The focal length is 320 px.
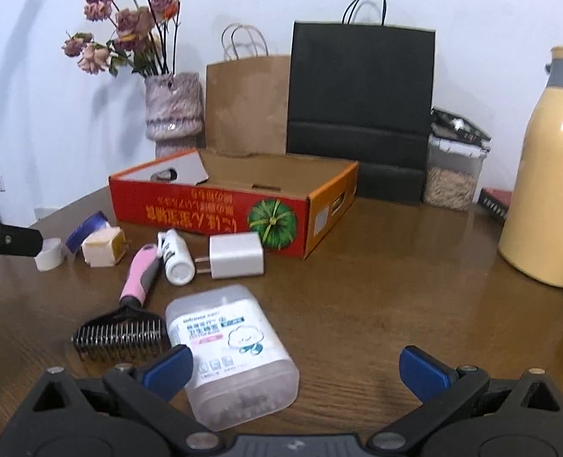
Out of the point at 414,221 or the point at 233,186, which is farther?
the point at 233,186

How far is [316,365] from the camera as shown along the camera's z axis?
201 mm

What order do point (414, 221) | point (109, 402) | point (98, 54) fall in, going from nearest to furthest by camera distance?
point (109, 402) → point (414, 221) → point (98, 54)

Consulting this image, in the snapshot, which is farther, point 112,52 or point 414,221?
point 112,52

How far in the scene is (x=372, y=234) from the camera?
1.319ft

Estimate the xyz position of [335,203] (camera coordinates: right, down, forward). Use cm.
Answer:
(6.8, -3.3, 39.6)

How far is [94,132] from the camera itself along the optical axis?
83.4cm

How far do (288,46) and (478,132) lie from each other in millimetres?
414

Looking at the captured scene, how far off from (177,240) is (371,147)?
0.361 m

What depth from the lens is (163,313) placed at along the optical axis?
0.250 meters

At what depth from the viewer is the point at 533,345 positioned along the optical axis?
20.1cm

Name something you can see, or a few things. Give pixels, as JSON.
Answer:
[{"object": "clear food container", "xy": [455, 173]}, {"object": "clear cotton-swab box", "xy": [227, 349]}]

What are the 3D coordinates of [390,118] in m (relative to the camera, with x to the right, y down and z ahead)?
(0.178, -0.190, 0.490)

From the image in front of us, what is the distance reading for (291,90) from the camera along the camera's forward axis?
52.9 cm

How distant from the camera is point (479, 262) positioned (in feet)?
1.103

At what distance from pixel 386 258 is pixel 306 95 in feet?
1.093

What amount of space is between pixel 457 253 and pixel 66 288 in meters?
0.463

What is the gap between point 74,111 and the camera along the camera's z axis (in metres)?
0.828
